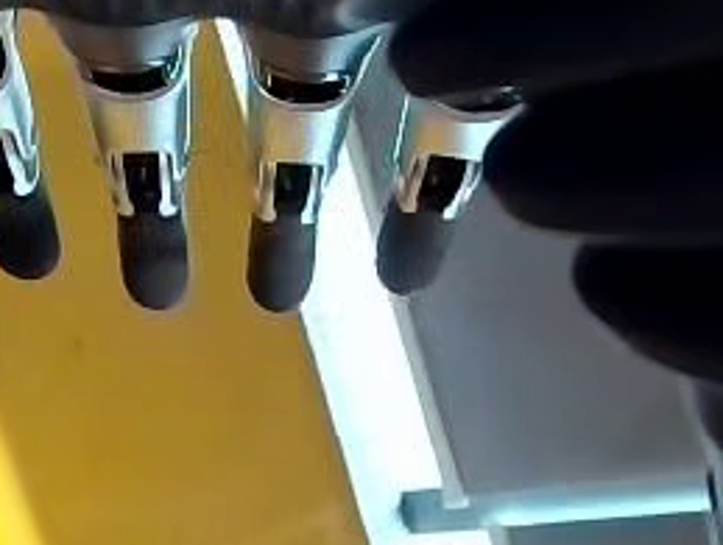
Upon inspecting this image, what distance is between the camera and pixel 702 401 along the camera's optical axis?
3.00 inches

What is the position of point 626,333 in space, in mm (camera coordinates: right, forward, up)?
(23, 75, -6)

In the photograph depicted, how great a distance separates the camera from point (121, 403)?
1.670 feet

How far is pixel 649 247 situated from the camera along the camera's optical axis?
0.071 meters

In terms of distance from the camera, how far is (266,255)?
180mm

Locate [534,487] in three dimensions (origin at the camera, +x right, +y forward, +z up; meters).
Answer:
(0.198, 0.947, -0.246)

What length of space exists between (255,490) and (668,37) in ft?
1.829

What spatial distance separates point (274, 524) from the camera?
1.935 feet

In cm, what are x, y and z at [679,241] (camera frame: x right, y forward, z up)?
(2.4, 6.7, 0.2)

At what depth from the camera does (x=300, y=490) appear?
0.624 meters

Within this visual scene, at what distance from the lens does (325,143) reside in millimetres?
152

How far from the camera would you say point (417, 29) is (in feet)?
0.245

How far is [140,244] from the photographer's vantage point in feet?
0.539
